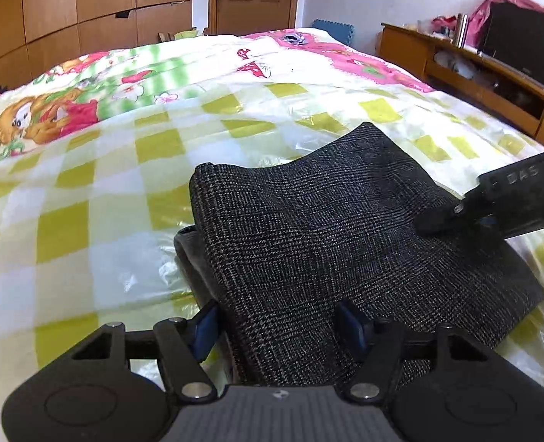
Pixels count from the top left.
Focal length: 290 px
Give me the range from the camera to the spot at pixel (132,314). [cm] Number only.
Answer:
16.3
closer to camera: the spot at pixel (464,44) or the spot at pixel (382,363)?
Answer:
spot at pixel (382,363)
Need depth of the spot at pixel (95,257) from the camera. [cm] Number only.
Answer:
18.8
